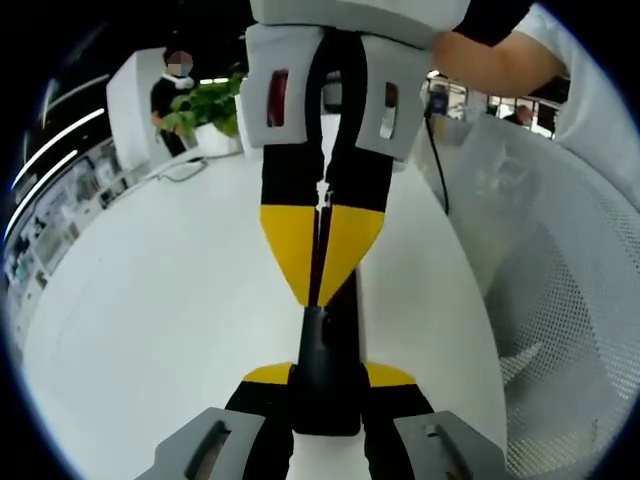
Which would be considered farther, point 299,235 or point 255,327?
point 255,327

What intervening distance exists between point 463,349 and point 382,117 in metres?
0.15

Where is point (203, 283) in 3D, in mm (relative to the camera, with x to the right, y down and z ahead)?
(-124, 27, 179)

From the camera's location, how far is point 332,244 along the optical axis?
3.14 inches

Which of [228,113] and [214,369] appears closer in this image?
[214,369]

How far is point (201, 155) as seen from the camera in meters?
0.68

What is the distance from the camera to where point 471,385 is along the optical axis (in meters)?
0.10

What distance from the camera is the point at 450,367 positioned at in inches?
4.44

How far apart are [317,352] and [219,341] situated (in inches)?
3.09

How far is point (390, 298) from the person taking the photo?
15.9 centimetres

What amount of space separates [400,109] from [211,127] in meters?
0.68

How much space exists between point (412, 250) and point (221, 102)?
626 mm

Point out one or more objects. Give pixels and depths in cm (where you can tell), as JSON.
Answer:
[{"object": "leafy plant", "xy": [205, 105], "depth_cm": 41.3}, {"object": "white mesh chair", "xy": [570, 300]}, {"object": "black cable", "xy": [438, 165]}, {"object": "white table", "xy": [150, 330]}]

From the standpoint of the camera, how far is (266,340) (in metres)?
0.14

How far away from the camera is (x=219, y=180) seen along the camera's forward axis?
0.40 meters

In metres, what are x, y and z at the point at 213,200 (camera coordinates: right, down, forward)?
(-0.204, -0.097, 0.318)

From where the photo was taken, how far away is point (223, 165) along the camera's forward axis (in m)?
0.49

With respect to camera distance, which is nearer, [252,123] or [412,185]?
[252,123]
